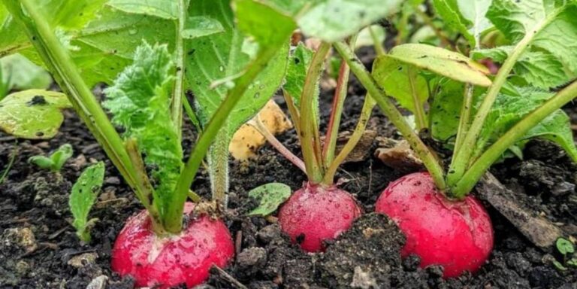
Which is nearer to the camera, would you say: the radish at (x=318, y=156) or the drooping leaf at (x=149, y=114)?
drooping leaf

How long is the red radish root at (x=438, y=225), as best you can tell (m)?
0.038

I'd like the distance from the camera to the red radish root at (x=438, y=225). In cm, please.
34.9

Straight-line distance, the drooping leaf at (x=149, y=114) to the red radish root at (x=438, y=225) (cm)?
9.7

